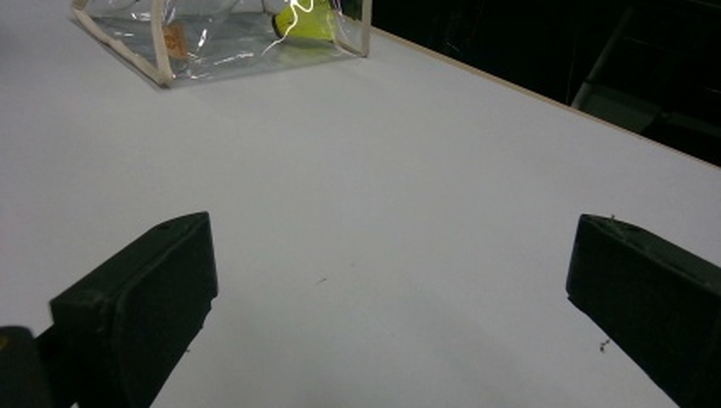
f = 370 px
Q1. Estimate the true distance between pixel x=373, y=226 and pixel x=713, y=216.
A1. distance from pixel x=373, y=226 to pixel x=713, y=216 is roughly 27.7 cm

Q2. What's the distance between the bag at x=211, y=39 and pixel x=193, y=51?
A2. A string stretched from the bag at x=211, y=39 to pixel x=193, y=51 would measure 5.2 cm.

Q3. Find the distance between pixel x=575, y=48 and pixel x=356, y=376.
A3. The distance of pixel x=575, y=48 from pixel x=356, y=376 is about 173.1 cm.

